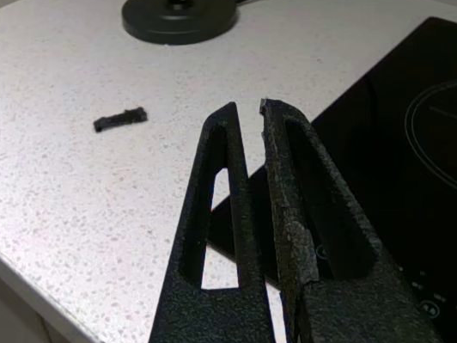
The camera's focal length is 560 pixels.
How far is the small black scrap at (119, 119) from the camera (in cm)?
51.9
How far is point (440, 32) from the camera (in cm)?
62.4
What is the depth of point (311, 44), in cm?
62.2
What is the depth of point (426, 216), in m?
0.411
